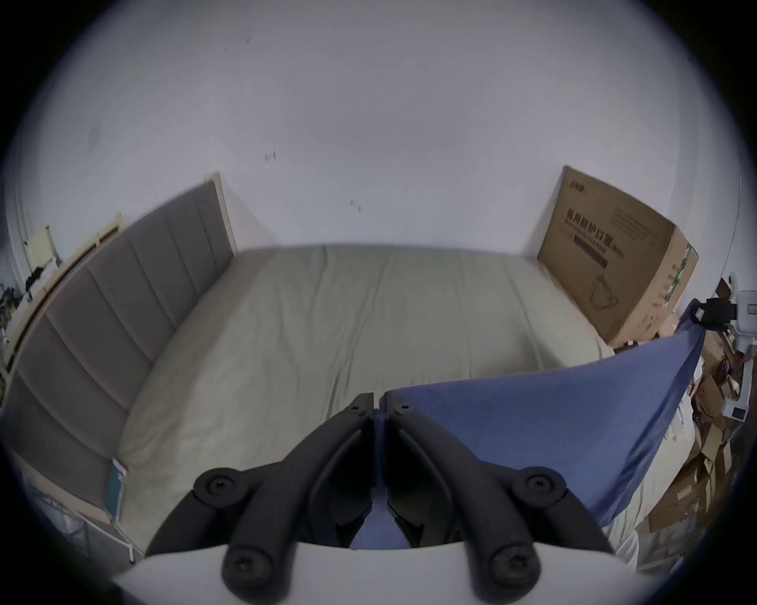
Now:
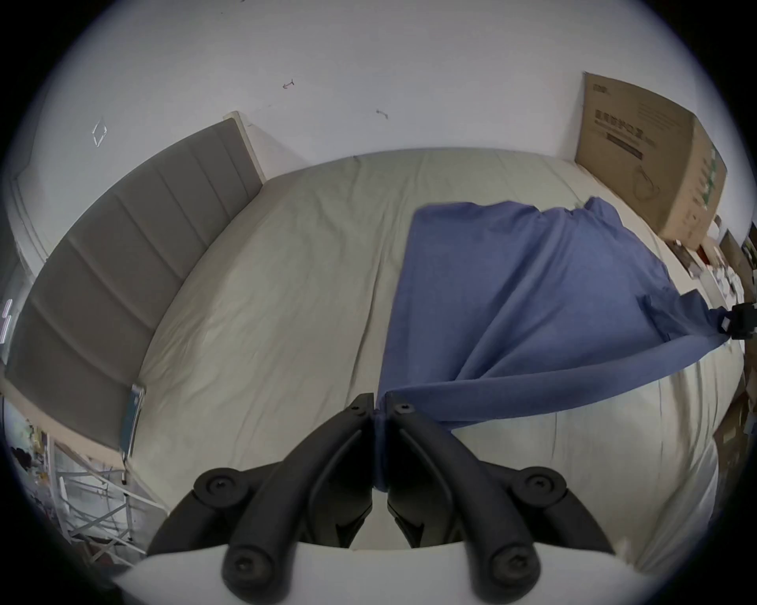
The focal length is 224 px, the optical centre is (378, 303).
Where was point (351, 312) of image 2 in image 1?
hidden
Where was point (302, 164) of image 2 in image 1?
[273, 241]
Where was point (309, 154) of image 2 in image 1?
[280, 233]
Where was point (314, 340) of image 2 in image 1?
hidden
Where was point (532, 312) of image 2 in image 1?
hidden
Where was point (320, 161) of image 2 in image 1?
[291, 241]
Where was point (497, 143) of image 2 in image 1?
[463, 242]
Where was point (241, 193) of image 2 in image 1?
[211, 266]
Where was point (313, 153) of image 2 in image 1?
[285, 232]
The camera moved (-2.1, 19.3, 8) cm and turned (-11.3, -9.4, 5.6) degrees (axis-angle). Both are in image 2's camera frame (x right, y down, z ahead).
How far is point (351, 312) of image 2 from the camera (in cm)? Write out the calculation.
In image 1: hidden, so can't triangulate
Depth ≈ 30.2 cm
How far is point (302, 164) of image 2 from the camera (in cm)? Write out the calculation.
In image 1: (273, 241)
Lens distortion: too large to triangulate
Depth ≈ 83.4 cm
